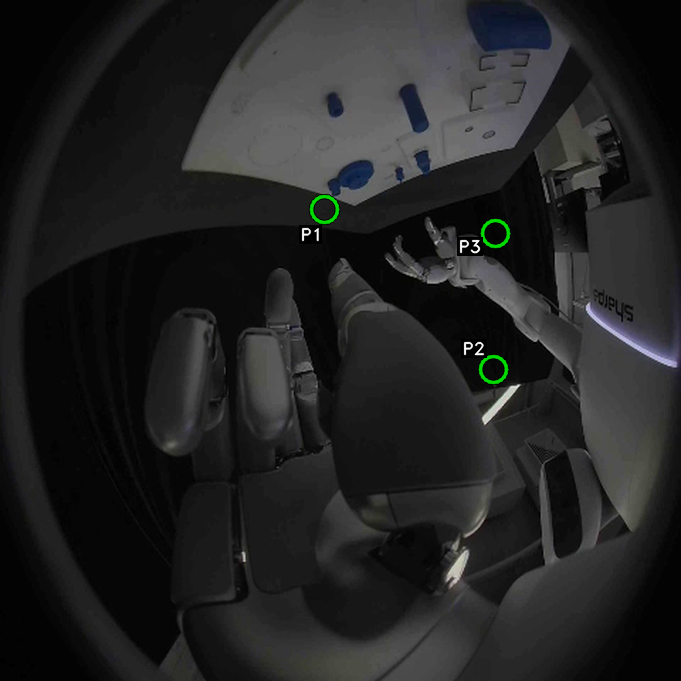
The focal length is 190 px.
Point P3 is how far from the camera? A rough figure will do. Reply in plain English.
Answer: From the viewpoint of this photo, point P3 is 926 millimetres away.
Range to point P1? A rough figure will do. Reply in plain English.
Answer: The camera is separated from point P1 by 406 millimetres.
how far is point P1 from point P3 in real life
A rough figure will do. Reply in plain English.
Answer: The direct distance between point P3 and point P1 works out to 1246 millimetres.
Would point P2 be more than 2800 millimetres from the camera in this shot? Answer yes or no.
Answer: no
